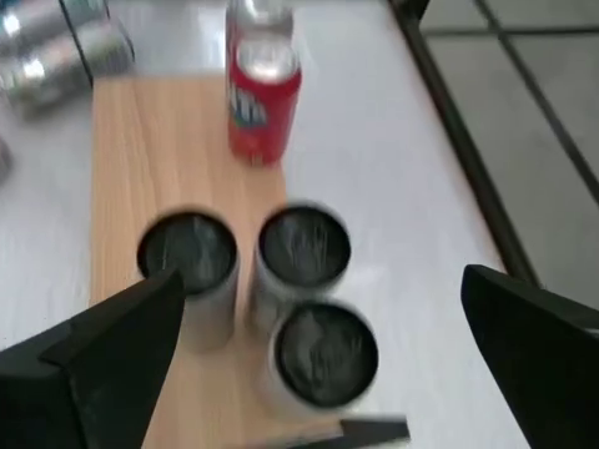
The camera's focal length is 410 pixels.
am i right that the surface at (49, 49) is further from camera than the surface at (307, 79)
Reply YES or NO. NO
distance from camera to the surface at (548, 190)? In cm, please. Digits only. 173
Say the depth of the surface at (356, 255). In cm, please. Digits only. 46
